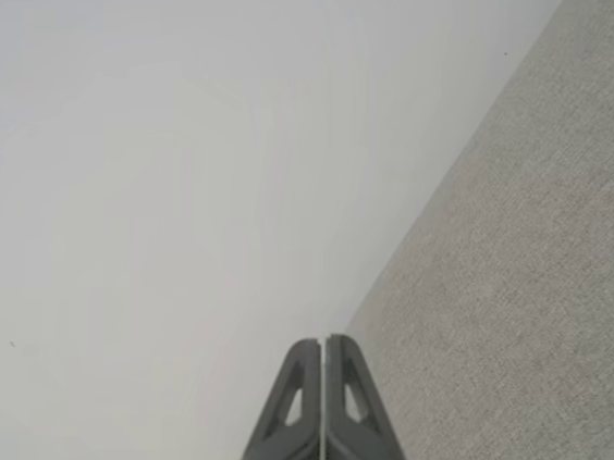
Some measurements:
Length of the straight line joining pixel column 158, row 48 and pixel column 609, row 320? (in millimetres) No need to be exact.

They're about 501 mm apart.

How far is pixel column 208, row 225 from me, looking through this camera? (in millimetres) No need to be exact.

I'd say 660 mm.

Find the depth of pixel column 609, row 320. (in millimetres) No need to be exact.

It's roughly 207 mm from the lens.

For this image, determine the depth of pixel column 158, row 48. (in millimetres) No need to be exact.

Its depth is about 566 mm.

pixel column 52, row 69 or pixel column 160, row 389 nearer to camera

Pixel column 52, row 69 sits closer.

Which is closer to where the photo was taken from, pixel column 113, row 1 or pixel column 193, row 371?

It's pixel column 113, row 1.

